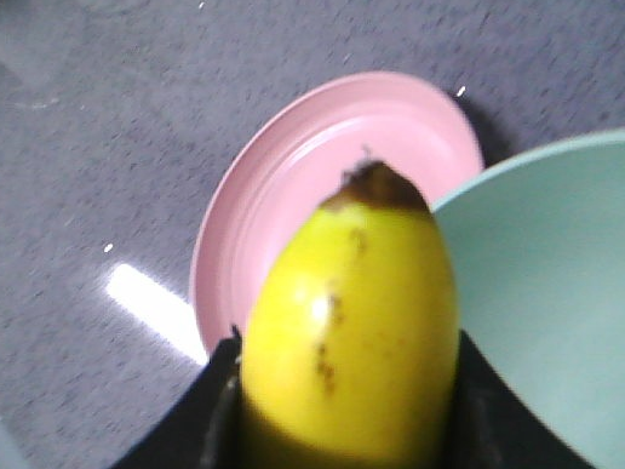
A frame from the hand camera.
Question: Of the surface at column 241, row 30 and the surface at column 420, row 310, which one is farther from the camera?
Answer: the surface at column 241, row 30

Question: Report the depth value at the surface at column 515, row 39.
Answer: roughly 336 millimeters

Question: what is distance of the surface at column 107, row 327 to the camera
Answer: roughly 462 millimeters

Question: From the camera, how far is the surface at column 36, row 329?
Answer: roughly 520 millimeters

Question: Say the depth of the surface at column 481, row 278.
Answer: roughly 239 millimeters

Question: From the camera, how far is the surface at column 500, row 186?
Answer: roughly 207 millimeters

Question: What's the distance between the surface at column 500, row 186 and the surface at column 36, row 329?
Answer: roughly 447 millimeters

